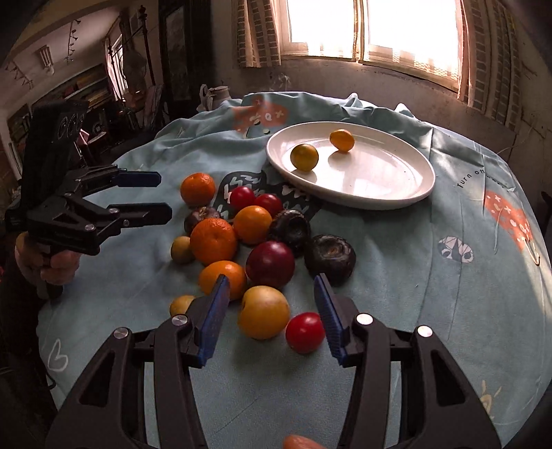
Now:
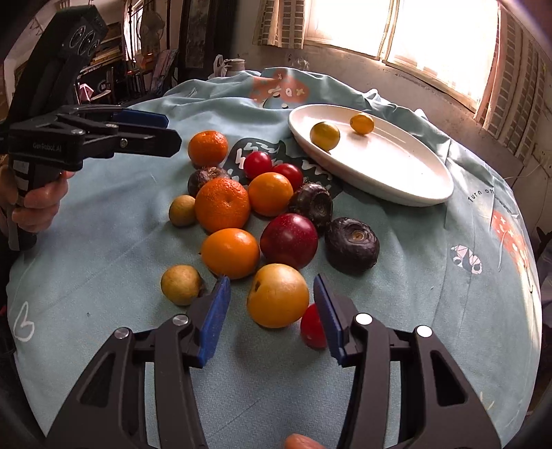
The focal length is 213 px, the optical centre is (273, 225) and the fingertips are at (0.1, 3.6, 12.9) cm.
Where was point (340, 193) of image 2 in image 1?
[318, 211]
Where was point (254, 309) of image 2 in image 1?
[244, 324]
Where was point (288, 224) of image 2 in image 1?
[267, 251]
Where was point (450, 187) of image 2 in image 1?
[431, 181]
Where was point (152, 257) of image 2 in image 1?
[162, 291]
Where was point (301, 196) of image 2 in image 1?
[277, 224]
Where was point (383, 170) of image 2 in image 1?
[360, 180]
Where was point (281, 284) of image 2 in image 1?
[263, 303]
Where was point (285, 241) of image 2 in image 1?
[265, 265]
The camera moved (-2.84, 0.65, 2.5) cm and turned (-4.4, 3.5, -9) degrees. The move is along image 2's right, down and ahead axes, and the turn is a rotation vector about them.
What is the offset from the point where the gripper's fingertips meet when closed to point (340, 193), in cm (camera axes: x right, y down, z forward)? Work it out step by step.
In image 1: (318, 211)
Lens distortion: too large to triangulate
Depth: about 20.0 cm
Right of the camera: about 6.6 cm
Down from the camera: about -3.1 cm
Offset = (right, down, depth) - fingertips = (6.6, -3.1, 20.0) - (0.1, 3.6, 12.9) = (6.5, -6.7, 7.1) cm
Between the fingers? no
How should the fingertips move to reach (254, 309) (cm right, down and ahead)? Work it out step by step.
In image 1: (244, 324)
Lens distortion: too large to triangulate
Depth: about 11.2 cm
Right of the camera: about -1.1 cm
Down from the camera: about 4.7 cm
Offset = (right, down, depth) - fingertips = (-1.1, 4.7, 11.2) - (0.1, 3.6, 12.9) = (-1.2, 1.1, -1.7) cm
Between the fingers? yes
